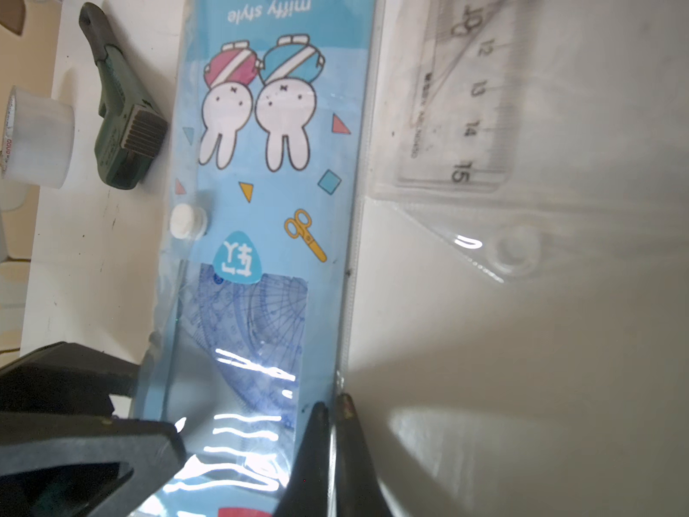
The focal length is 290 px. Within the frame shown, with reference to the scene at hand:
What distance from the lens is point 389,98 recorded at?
0.298ft

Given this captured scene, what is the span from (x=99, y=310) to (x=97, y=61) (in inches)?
6.95

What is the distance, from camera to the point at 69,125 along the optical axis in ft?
0.964

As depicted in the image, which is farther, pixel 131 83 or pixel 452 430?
pixel 131 83

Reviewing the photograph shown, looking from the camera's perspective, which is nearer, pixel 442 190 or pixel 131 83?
pixel 442 190

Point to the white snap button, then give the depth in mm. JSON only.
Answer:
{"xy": [187, 220], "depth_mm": 116}

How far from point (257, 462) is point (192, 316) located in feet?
0.214

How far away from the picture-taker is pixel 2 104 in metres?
0.386

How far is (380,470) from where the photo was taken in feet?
0.297

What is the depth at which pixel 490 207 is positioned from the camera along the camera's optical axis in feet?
0.249

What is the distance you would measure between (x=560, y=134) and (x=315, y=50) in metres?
0.081

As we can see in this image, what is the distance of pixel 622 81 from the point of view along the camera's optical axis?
64 millimetres

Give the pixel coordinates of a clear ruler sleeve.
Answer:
(461, 111)

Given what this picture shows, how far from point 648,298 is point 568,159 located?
0.100ft

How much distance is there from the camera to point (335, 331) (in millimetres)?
100

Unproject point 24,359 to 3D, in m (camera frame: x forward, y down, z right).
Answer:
(0.124, 0.043, -0.147)

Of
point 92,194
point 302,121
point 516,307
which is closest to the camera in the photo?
point 516,307

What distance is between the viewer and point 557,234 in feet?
0.226

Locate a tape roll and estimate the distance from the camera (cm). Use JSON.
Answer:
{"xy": [35, 139], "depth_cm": 27.5}

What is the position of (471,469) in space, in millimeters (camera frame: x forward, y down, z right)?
(78, 51, 32)
